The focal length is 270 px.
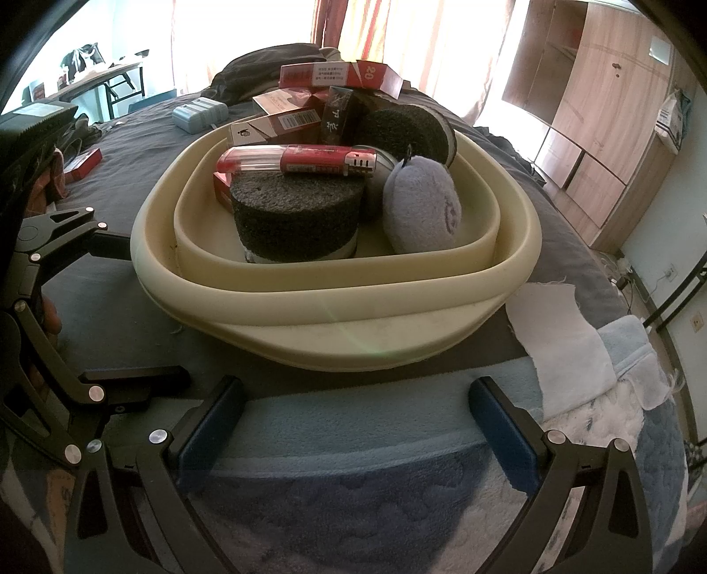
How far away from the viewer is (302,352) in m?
0.08

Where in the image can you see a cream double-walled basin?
[362, 327]

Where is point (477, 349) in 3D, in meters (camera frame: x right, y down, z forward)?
(0.061, 0.023, 0.130)

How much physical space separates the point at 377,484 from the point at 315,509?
27 mm

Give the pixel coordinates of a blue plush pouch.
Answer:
[420, 211]

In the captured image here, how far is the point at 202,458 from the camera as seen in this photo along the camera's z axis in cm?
6.8

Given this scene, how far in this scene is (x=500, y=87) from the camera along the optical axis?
1096 millimetres

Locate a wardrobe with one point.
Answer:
(609, 110)

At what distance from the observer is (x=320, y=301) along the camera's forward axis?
8.1 cm

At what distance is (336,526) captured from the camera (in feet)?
0.27

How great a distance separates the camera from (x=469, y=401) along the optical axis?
11.2cm

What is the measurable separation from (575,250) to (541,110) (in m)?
1.69

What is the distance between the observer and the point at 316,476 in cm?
9.4

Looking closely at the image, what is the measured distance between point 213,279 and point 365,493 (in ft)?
0.35

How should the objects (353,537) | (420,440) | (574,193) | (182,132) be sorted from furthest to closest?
(574,193), (182,132), (420,440), (353,537)

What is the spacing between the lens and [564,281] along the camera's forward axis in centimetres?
15.4

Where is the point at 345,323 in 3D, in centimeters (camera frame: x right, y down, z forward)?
(-0.3, 0.6, 8.3)

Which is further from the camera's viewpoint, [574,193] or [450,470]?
[574,193]

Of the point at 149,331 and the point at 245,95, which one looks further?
the point at 245,95

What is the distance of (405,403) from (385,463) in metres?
0.03

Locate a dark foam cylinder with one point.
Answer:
(296, 220)

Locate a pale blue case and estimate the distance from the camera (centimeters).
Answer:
(198, 115), 27.7 centimeters

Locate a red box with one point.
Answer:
(82, 164)
